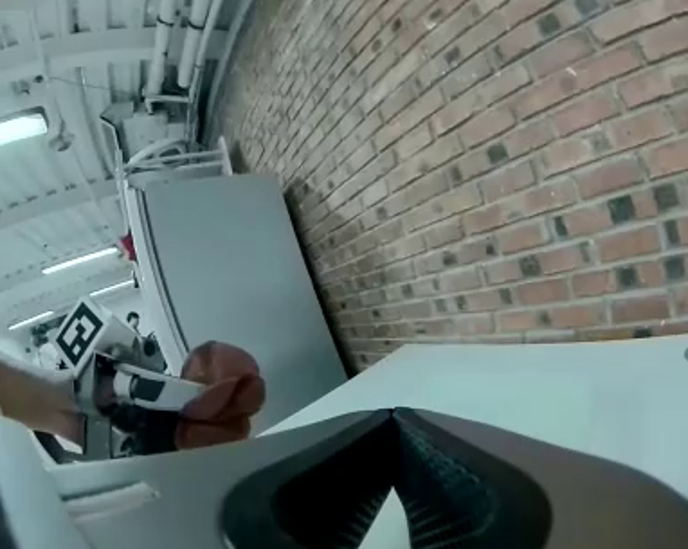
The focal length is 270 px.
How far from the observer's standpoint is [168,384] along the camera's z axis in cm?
22.8

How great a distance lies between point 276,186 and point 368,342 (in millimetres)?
716

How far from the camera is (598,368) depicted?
30.2 centimetres

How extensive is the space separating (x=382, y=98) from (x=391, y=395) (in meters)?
0.73

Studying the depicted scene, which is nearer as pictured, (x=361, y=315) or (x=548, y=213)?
(x=548, y=213)

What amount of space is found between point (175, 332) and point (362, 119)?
83.2 cm

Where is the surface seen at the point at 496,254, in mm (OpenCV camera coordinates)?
(320, -44, 516)

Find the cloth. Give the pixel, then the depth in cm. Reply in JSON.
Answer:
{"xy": [213, 387], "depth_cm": 24.1}

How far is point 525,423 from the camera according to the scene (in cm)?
29.5

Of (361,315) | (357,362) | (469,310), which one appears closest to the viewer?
(469,310)

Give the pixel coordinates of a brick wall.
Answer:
(636,94)

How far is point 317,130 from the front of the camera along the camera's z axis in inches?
35.49

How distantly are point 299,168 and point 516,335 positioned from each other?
959 mm

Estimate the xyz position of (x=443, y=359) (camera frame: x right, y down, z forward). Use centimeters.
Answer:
(24.1, 21.1, 61.9)

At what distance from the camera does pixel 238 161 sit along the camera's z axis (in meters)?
1.62

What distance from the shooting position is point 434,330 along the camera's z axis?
0.72 metres

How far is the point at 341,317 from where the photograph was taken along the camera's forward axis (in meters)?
1.12

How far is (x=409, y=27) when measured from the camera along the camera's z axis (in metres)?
0.51

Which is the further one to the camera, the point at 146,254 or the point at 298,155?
the point at 298,155
